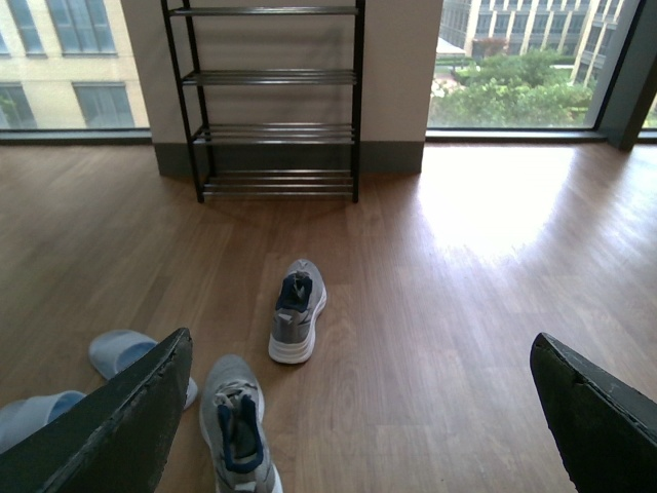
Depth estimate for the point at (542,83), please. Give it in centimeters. 162.6 cm
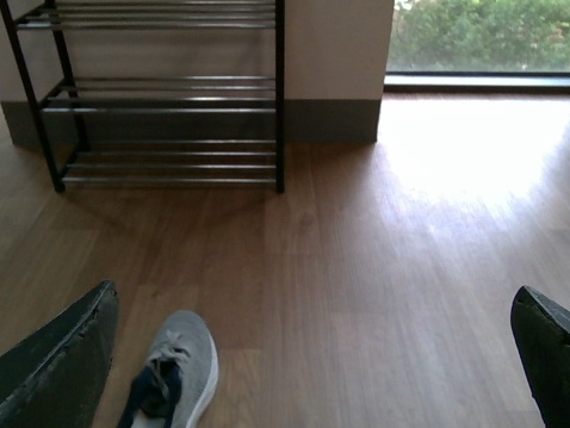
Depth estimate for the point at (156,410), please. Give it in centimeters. 61.0 cm
